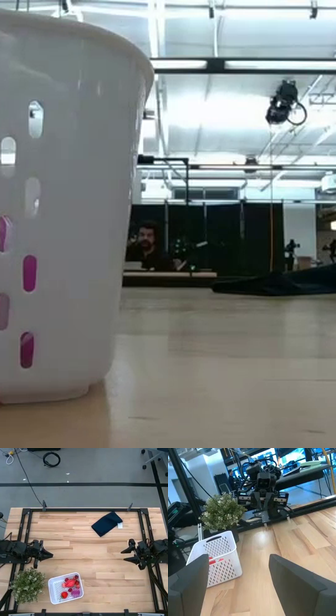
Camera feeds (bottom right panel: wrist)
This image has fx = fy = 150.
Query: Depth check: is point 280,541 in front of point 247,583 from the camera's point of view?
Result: no
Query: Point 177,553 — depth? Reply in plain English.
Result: Looking through the camera, point 177,553 is about 0.787 m away.
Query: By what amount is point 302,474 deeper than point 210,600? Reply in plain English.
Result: The offset in depth of point 302,474 relative to point 210,600 is 0.709 m.
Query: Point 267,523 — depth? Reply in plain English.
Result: From the look of it, point 267,523 is 0.747 m from the camera.
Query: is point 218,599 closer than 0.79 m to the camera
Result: yes
